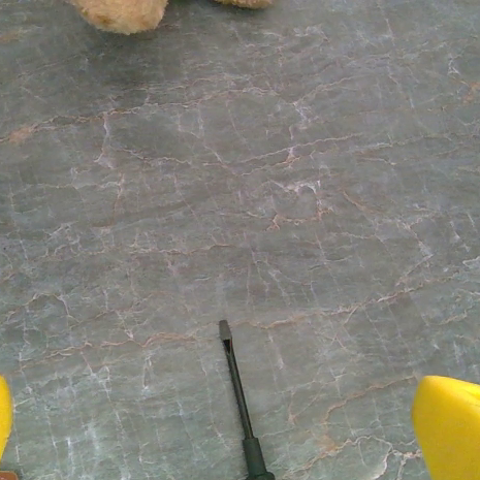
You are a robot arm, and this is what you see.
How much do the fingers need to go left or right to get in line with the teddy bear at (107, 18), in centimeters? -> left by 6.2 centimeters
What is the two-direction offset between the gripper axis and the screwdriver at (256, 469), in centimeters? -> right by 2.3 centimeters and down by 12.1 centimeters
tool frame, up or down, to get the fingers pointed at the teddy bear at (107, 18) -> up
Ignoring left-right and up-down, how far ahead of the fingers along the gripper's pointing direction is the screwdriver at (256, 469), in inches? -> approximately 2.6 inches
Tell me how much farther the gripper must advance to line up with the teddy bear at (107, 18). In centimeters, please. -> approximately 20.3 centimeters
